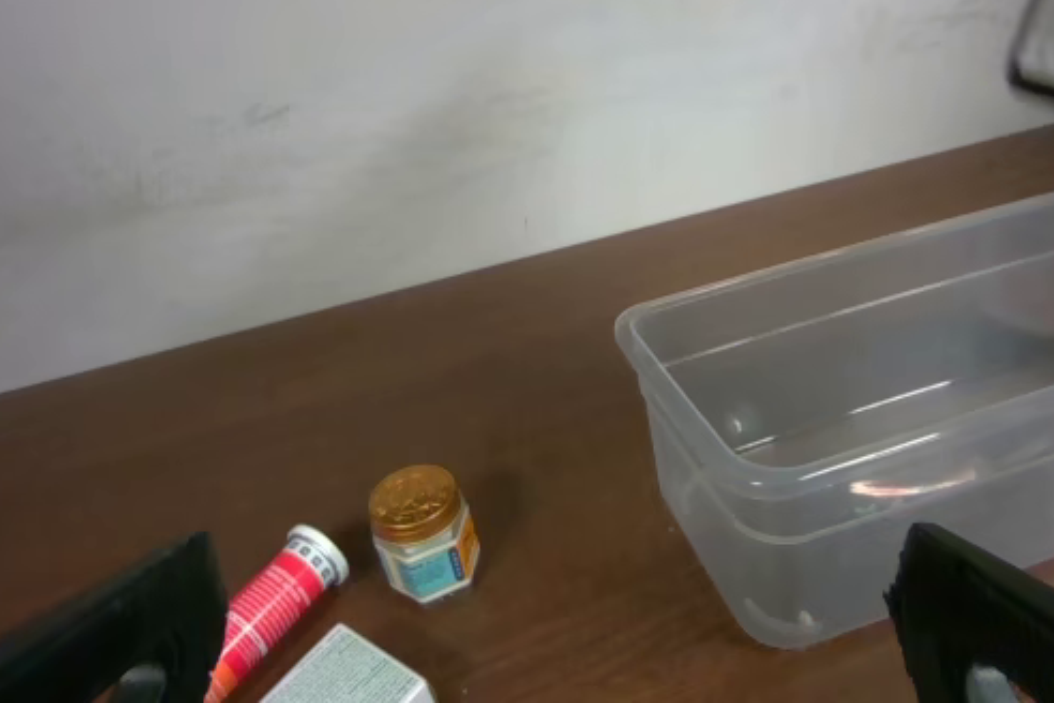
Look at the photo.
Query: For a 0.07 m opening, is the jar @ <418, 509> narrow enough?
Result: Yes.
